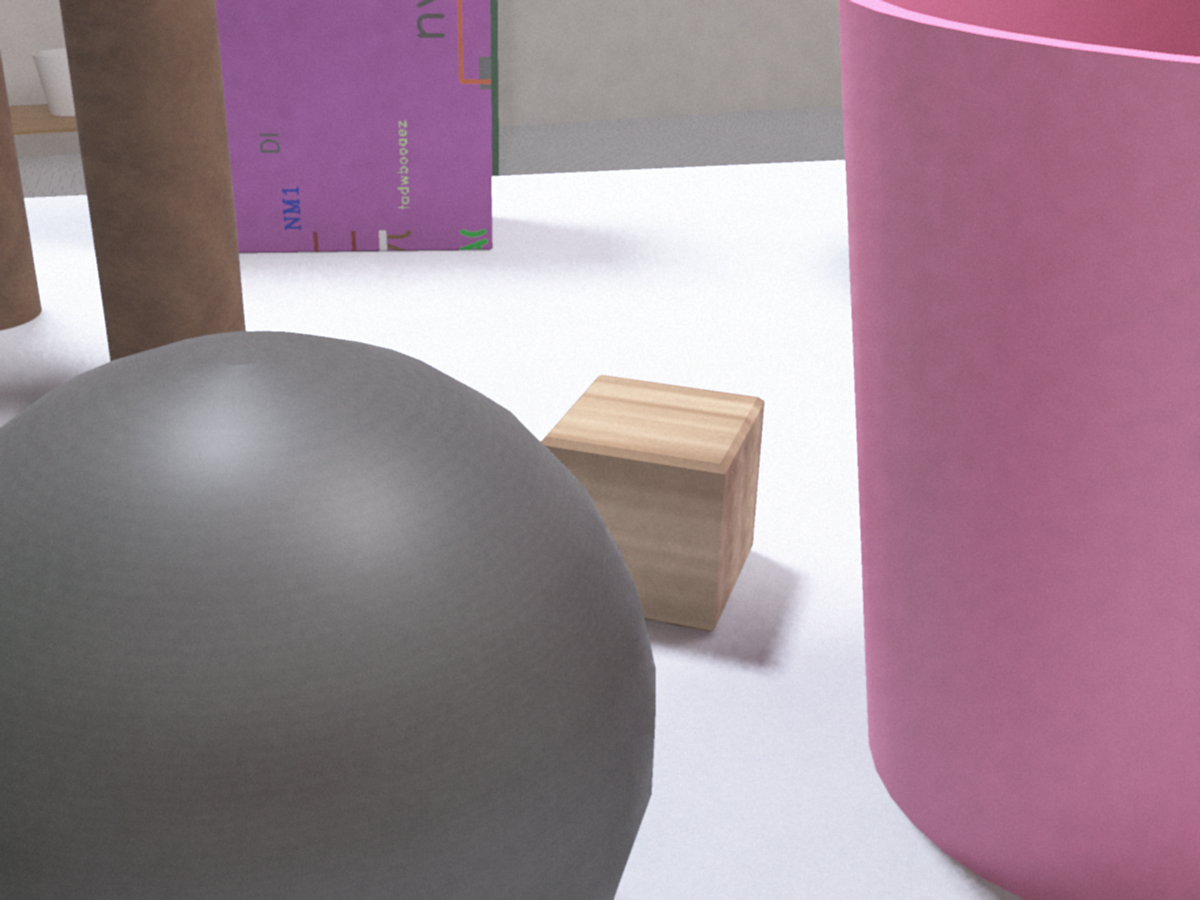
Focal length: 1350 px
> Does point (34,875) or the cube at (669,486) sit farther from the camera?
I'd go with the cube at (669,486).
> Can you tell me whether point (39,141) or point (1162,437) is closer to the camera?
Point (1162,437) is closer to the camera.
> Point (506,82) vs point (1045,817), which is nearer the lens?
Point (1045,817).
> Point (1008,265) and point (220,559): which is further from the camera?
My answer is point (1008,265).
